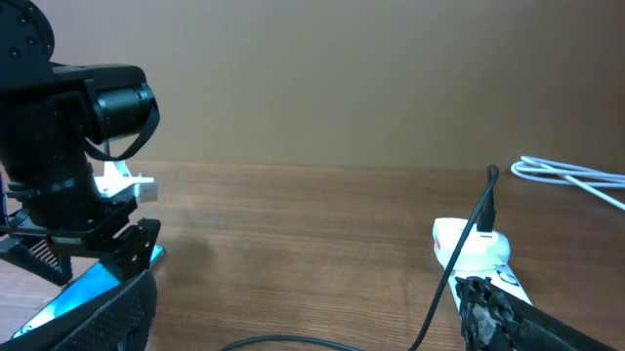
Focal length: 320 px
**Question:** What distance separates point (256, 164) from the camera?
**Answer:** 66.8 cm

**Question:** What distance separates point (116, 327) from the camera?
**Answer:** 7.6 cm

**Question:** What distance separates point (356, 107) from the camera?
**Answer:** 59.8 cm

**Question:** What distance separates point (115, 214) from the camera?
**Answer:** 29.4 cm

